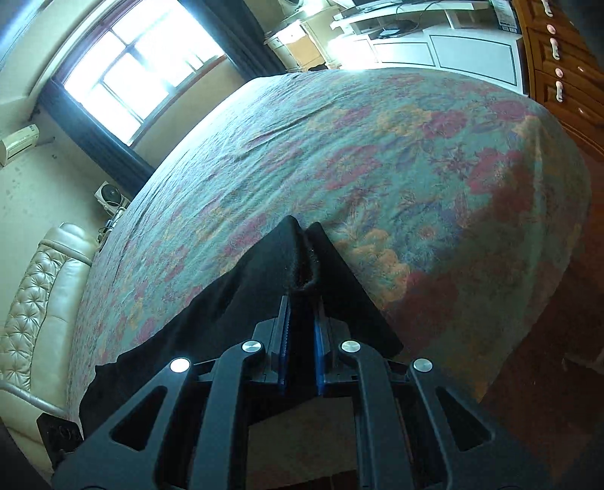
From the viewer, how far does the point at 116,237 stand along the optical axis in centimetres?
100.9

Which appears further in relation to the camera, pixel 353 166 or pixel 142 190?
pixel 142 190

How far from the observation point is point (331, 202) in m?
0.225

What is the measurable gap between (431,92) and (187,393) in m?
0.385

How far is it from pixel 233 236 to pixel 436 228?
0.752 ft

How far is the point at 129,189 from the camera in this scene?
2.345 metres

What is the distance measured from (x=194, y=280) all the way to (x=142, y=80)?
128.40 inches

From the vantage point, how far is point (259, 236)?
25.7 centimetres

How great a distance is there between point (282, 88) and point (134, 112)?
282.2 centimetres

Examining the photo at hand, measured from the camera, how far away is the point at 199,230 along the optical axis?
355 mm

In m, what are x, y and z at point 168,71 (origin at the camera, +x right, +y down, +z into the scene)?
(-1.697, -2.181, 1.951)

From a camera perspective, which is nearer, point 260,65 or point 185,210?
point 185,210

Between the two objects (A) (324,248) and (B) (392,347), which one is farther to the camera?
(A) (324,248)

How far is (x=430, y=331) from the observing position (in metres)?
0.126

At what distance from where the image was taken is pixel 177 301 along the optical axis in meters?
0.284

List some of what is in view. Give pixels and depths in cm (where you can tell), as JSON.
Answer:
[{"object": "pants", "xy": [302, 264]}, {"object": "teal floral bedspread", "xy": [378, 151], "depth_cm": 22.8}]

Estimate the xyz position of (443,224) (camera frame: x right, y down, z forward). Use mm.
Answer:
(105, -15, 150)

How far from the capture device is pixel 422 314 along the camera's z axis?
133 mm
